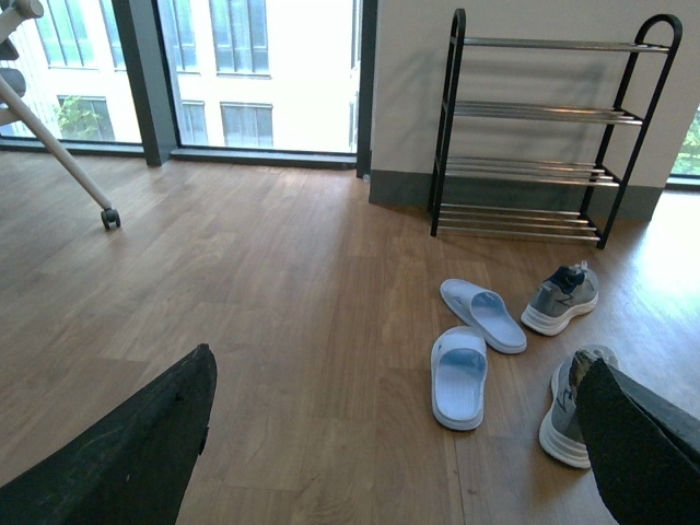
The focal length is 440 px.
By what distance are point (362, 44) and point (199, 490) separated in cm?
132.1

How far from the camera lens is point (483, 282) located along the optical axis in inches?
41.58

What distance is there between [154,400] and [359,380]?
0.74 meters

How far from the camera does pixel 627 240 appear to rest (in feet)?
4.03

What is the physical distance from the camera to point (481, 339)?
80.9cm

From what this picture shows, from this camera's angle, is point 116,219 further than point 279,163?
No

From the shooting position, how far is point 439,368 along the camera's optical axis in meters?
0.77

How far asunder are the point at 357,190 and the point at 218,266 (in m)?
0.65

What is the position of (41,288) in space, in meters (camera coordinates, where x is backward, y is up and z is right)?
(-1.065, -0.048, -0.760)

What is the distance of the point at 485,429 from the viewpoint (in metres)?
0.71

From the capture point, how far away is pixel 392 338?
2.908ft

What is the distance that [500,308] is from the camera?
2.940ft

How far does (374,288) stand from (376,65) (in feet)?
2.21

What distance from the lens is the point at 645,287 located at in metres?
1.03

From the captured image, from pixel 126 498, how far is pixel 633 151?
4.391 ft

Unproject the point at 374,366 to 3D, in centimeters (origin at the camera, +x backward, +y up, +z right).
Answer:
(-82.1, -18.5, 4.6)

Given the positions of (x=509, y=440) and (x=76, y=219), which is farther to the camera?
(x=76, y=219)

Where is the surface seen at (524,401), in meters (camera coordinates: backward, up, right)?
(-0.755, -0.232, 0.303)

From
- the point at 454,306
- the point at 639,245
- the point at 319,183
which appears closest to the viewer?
the point at 454,306

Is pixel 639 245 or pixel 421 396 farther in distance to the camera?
pixel 639 245

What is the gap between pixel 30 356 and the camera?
84.6 centimetres

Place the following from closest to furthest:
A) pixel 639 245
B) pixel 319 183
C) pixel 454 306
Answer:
pixel 454 306 → pixel 639 245 → pixel 319 183

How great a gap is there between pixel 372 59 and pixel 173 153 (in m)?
0.99
